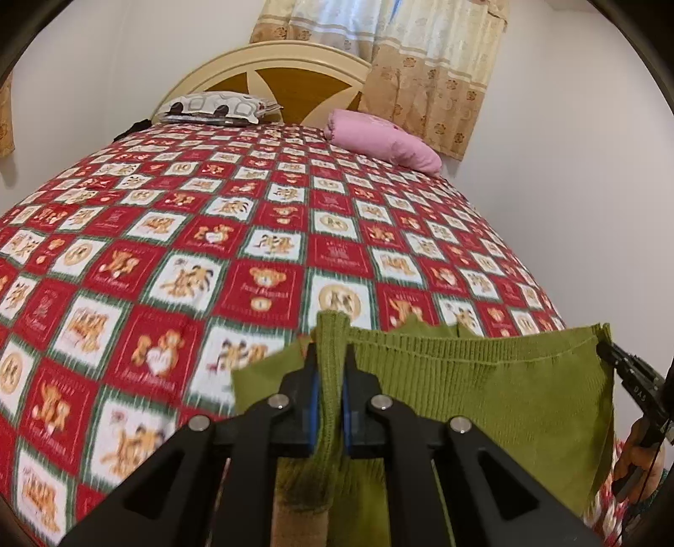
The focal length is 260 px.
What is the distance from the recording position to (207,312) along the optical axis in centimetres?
24.0

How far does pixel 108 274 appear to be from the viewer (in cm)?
22.4

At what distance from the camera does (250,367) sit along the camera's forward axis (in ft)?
0.652

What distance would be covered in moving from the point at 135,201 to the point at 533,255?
74.72 inches

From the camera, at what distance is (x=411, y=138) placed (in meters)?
1.025

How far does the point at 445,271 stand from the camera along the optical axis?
422mm

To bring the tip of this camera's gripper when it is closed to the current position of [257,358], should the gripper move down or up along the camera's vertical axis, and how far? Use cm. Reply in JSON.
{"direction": "down", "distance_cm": 3.0}

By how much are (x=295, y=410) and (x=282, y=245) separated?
0.298 meters

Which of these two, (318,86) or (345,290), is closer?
(345,290)

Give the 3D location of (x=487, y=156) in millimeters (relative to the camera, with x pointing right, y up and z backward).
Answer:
(1180, 973, -1471)

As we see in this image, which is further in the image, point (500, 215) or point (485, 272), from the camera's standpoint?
point (500, 215)

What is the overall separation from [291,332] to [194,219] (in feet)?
0.815

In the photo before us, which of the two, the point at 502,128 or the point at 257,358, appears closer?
the point at 257,358

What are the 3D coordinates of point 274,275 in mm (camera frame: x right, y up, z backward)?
(-66, 13, -303)

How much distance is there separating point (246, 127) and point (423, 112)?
1.052 metres

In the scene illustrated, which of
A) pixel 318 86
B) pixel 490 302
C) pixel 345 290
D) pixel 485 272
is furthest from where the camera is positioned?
pixel 318 86

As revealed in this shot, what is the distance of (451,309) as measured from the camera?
0.346 metres

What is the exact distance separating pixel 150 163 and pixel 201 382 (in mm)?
649

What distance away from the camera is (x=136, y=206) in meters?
0.340

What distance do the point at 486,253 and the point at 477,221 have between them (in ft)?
0.901

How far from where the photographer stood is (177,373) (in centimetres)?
18.5

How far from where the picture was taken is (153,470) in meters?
0.042

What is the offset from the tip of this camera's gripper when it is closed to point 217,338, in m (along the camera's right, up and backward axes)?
(-0.105, -0.014, -0.091)

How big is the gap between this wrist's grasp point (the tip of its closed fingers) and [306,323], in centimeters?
13.5

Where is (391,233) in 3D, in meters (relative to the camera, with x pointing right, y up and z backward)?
(0.120, 0.101, -0.475)

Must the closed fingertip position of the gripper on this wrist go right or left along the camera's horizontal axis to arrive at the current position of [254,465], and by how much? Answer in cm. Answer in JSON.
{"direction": "left", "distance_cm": 1.8}

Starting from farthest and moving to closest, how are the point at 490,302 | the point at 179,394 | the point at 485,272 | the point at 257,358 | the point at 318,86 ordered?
the point at 318,86, the point at 485,272, the point at 490,302, the point at 257,358, the point at 179,394
